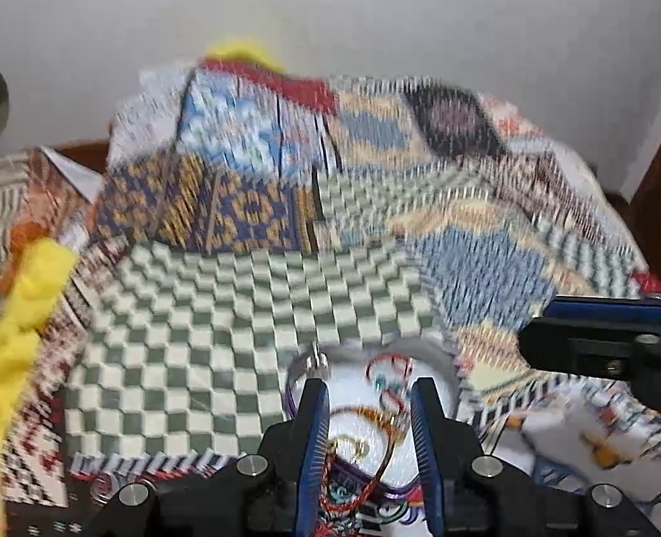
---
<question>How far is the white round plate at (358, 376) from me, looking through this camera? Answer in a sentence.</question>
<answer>It's roughly 23.5 cm from the lens.</answer>
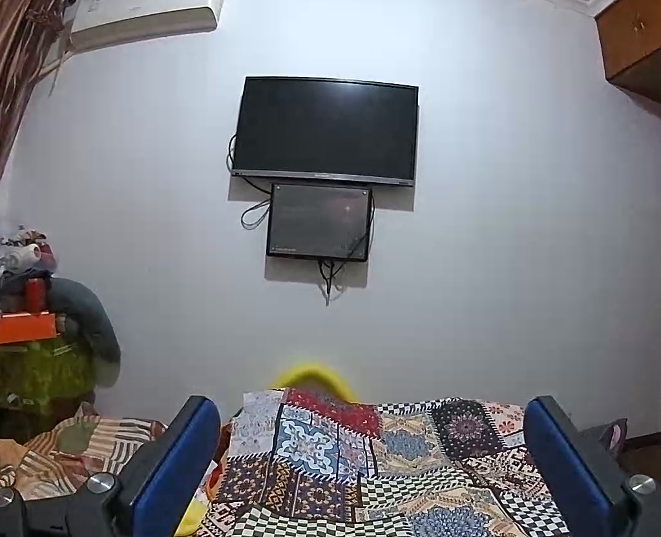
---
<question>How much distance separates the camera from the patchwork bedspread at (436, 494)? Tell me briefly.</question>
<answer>58.1 cm from the camera.</answer>
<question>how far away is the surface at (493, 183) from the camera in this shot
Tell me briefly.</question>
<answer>Depth: 159.5 cm.</answer>
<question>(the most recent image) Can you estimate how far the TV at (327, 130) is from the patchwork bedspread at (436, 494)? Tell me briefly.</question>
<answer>Close to 135.3 cm.</answer>
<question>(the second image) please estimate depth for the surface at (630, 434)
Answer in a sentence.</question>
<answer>I'd estimate 162.5 cm.</answer>
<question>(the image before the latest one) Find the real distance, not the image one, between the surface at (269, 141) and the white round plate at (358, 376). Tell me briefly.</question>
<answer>33.8 cm</answer>
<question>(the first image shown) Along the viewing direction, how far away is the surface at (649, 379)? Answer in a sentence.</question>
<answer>It's 7.9 cm away.</answer>
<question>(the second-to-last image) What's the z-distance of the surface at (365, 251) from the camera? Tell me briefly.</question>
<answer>36.4 cm, roughly.</answer>
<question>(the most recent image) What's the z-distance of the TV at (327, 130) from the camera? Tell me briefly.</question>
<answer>153.4 cm, roughly.</answer>
